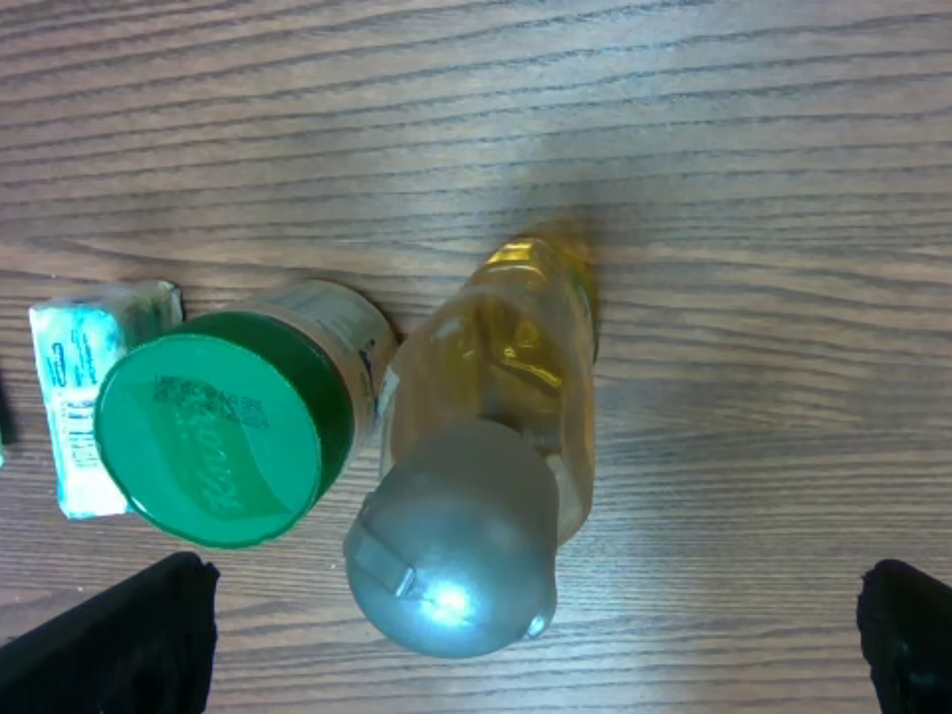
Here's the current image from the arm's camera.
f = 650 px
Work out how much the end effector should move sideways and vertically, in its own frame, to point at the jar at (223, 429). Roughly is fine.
left 91 mm, down 21 mm
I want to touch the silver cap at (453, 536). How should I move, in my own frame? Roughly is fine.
left 13 mm, up 12 mm, back 2 mm
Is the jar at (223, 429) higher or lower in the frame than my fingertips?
higher
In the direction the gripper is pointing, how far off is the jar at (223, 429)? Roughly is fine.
about 79 mm
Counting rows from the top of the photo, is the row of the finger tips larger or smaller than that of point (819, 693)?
smaller
